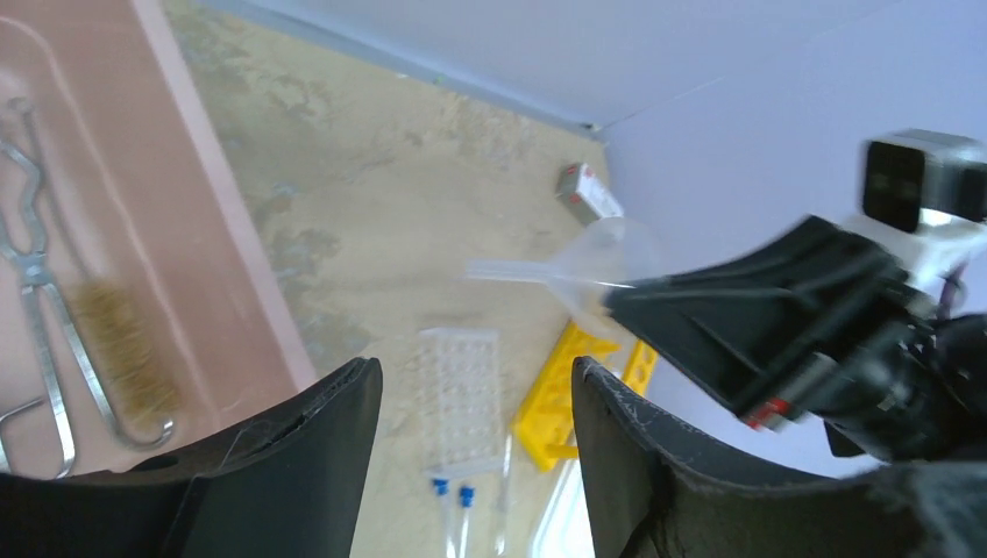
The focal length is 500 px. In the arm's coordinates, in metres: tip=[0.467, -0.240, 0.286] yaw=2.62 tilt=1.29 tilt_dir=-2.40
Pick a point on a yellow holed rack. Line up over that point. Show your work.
Yellow holed rack: pixel (542, 421)
Spot straight below the gripper: (187, 410)
Gap right in the image ≈ 0.353 m
Gap up in the image ≈ 0.009 m (measured in the arm's xy plane; from this camera angle, the point appears below the landing spot)
Image right, in the arm's axes = (cos(yaw), sin(yaw)) = (cos(2.62), sin(2.62)) = (-0.867, 0.498)
Image up, in the arm's axes = (-sin(yaw), cos(yaw)) = (-0.498, -0.867)
Move = gap right · image right + gap up · image up = 0.353 · (-0.867, 0.498) + 0.009 · (-0.498, -0.867) = (-0.311, 0.168) m
New position = tip + move = (0.467, -0.240) + (-0.311, 0.168) = (0.156, -0.072) m
Length of the move = √((-0.311)² + 0.168²) = 0.353 m
Lined up before moving (within 0.02 m)? 0.353 ≥ 0.02, so no
